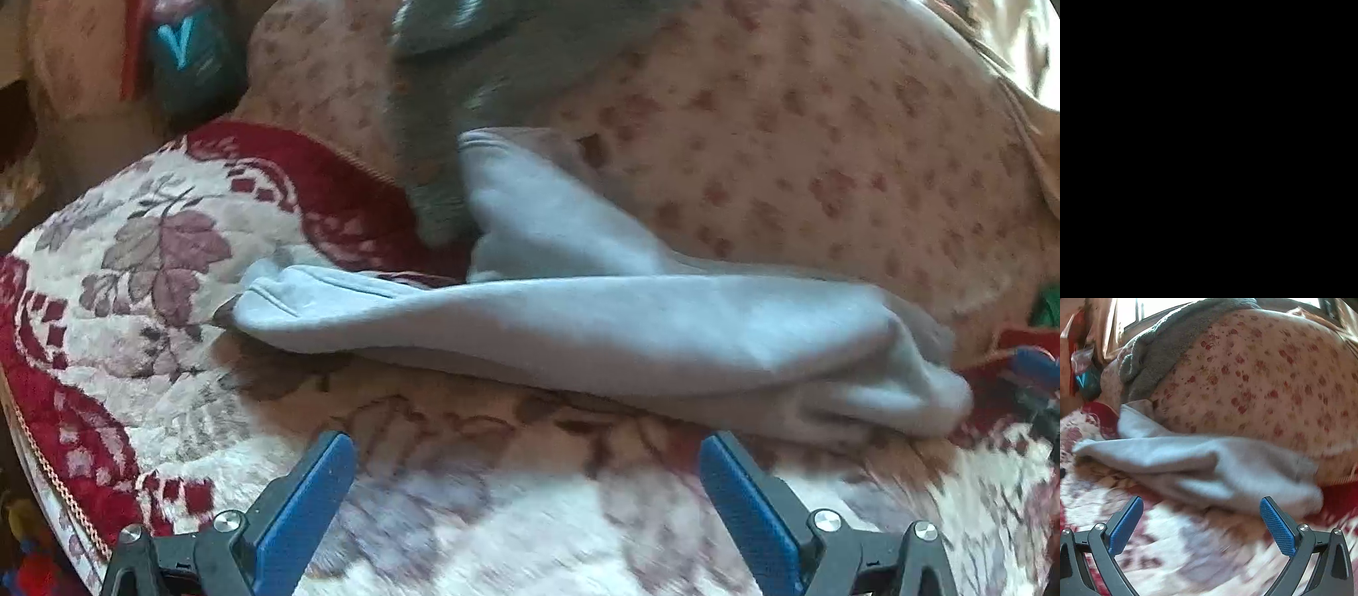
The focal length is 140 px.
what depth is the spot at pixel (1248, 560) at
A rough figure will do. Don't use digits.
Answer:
Sixteen centimetres.
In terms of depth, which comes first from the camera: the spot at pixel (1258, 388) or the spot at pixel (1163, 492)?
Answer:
The spot at pixel (1163, 492).
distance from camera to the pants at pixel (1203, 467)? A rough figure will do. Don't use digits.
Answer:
Twenty-four centimetres.
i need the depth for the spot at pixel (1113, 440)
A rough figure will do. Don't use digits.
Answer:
Twenty-nine centimetres.
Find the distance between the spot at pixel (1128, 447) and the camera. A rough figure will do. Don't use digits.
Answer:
Twenty-nine centimetres.
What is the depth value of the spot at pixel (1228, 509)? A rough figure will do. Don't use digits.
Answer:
Twenty-five centimetres.
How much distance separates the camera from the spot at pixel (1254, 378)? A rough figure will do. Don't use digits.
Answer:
Thirty-five centimetres.
